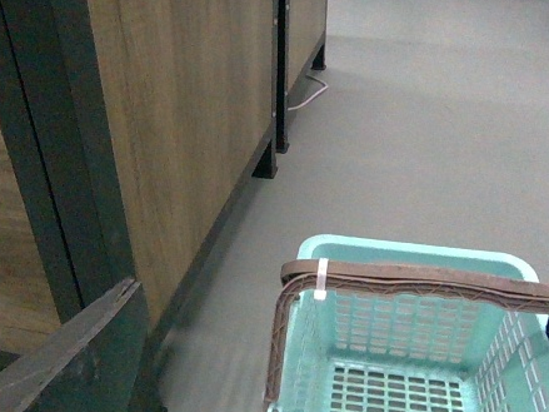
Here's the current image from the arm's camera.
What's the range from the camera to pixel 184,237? 65 centimeters
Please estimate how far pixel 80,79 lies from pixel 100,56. 4 centimeters
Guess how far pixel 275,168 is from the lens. 116 centimeters
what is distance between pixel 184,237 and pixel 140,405 20 centimeters
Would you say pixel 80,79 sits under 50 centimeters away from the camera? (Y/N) Y
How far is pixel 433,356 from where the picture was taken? 68 centimeters
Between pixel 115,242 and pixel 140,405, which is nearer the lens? Pixel 115,242
